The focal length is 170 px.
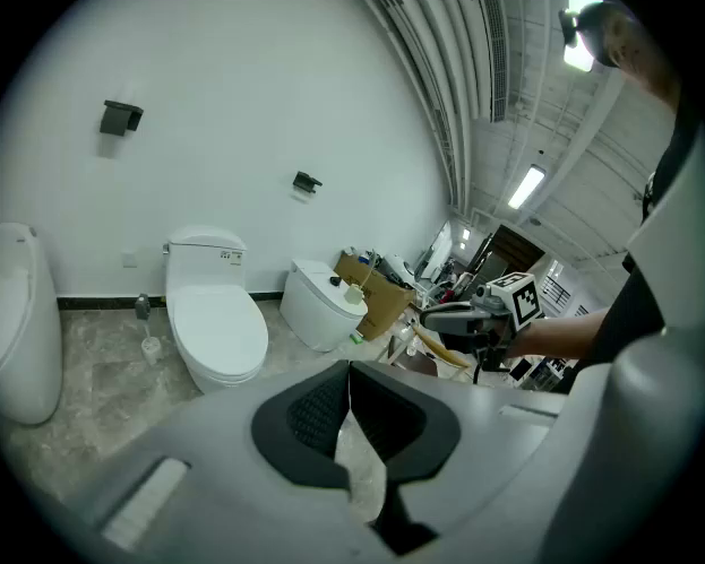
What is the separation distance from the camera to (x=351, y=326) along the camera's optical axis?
3.894ft

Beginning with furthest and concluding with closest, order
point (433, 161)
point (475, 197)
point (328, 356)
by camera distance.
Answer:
point (475, 197), point (433, 161), point (328, 356)

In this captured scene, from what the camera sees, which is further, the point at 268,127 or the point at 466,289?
the point at 466,289

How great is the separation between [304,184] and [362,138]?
2.297 ft

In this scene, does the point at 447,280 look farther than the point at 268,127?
Yes

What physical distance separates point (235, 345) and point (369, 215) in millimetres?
1820

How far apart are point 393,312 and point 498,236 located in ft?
13.381

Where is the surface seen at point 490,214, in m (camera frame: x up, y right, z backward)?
(1.595, 3.284, -3.260)

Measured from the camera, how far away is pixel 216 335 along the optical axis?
0.510m

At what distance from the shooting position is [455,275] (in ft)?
16.526

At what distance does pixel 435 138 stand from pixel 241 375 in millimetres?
3193

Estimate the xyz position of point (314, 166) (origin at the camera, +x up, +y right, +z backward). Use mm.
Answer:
(857, -283, -1102)

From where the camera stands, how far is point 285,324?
4.526 ft

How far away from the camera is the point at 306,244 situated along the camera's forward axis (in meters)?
1.502

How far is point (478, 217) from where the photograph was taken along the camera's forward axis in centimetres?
369.1

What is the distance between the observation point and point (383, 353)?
125.6 centimetres

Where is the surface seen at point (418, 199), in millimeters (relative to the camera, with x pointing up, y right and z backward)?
(1349, 1078, -2532)

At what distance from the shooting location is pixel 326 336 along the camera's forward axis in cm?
121.3

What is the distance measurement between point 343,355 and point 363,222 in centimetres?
143.7

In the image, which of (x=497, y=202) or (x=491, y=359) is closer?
(x=491, y=359)

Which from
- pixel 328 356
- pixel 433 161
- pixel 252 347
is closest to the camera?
pixel 252 347

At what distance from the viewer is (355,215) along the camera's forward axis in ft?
5.715

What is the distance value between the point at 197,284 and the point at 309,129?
1163 mm
